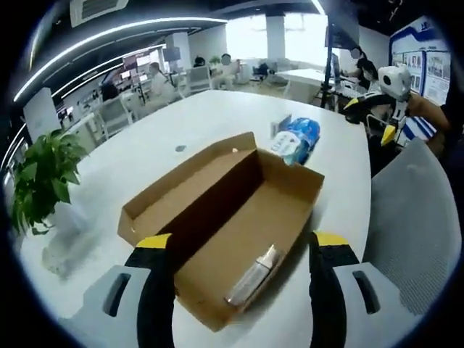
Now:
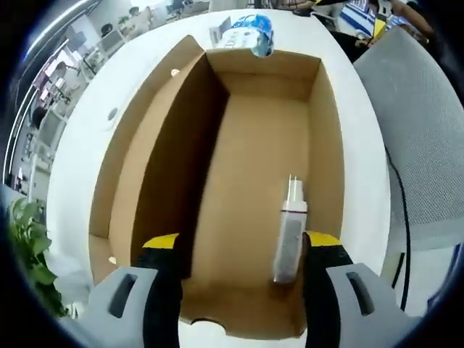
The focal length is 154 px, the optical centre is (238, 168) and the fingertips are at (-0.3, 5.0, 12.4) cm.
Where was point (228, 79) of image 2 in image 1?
[266, 170]
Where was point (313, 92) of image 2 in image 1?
[315, 197]
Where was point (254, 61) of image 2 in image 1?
[284, 166]
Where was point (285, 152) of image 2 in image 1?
[278, 230]
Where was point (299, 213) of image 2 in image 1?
[266, 268]
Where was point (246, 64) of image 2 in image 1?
[279, 166]
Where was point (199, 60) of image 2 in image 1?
[250, 154]
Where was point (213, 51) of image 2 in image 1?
[261, 150]
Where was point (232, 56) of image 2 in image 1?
[272, 158]
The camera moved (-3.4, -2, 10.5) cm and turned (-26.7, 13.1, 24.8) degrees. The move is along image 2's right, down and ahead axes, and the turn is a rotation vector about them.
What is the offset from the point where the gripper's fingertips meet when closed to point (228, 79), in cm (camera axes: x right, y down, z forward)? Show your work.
In image 1: (266, 170)
Lens distortion: too large to triangulate
Depth by eye ≈ 20.1 cm
Right of the camera ≈ -1.6 cm
Down from the camera ≈ -13.1 cm
From the fingertips = (right, down, depth) - fingertips = (-1.6, -13.1, 20.1) - (-0.3, 5.0, 12.4) = (-1.3, -18.1, 7.7) cm
Between the fingers? no
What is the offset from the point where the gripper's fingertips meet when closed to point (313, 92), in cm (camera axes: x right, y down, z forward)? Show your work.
In image 1: (315, 197)
Lens distortion: large, but it mostly cancels out here
Corrected for the turn = (315, 197) rotated by (26.7, -13.1, -24.8) degrees = (268, 99)
Shift in x = 268 - 313 = -45 px
Pixels from centre = 268 - 238 = 30 px
Depth = (focal length * move right - pixels from centre * move ahead) / shift = (154 * (-3.4) - 30 * 10.5) / (-45) = (-523.6 - 315) / (-45) = -838.6 / (-45) = 18.6 cm
Right of the camera ≈ 10.9 cm
Down from the camera ≈ -11.0 cm
From the fingertips = (right, down, depth) - fingertips = (10.9, -11.0, 18.6) - (-0.3, 5.0, 12.4) = (11.2, -16.0, 6.2) cm
Between the fingers? no
